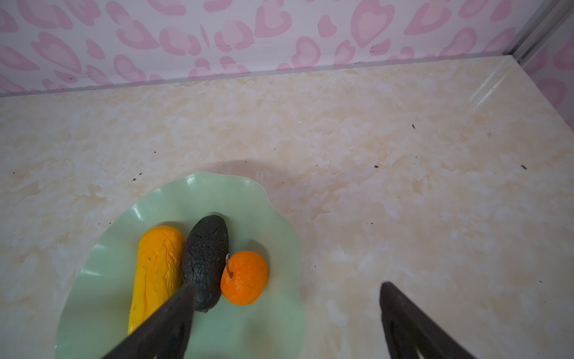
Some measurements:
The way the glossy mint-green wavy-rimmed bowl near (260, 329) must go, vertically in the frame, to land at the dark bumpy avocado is up.
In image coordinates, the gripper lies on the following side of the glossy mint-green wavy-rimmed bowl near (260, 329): right.
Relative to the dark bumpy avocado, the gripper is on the right.
